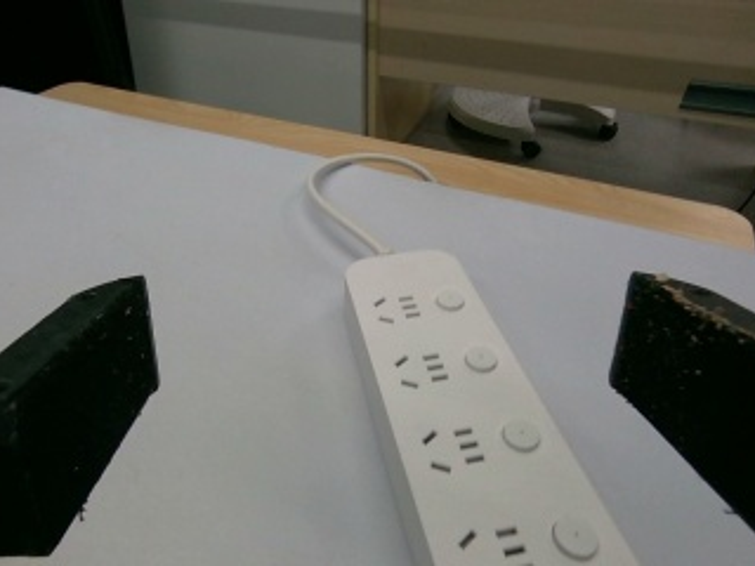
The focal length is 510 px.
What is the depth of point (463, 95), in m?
1.927
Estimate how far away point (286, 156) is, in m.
0.469
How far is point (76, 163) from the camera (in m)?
0.471
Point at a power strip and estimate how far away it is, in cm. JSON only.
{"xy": [499, 505], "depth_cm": 18.6}
